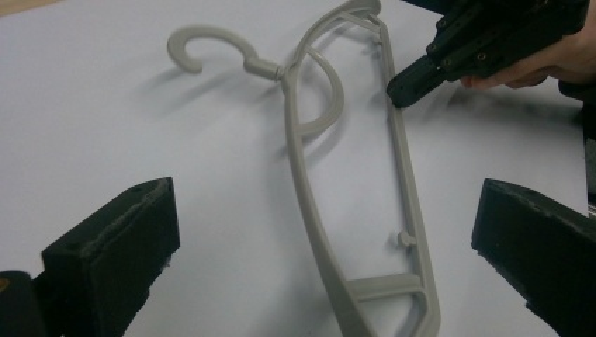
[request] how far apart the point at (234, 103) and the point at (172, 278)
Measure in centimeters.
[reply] 14.8 cm.
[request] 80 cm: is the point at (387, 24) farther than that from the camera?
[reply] No.
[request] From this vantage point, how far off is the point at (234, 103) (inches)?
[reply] 10.0 in.
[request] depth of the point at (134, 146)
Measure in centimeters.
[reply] 21.1 cm.
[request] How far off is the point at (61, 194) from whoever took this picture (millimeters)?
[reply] 180 mm.
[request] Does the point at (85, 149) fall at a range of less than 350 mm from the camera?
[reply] Yes.
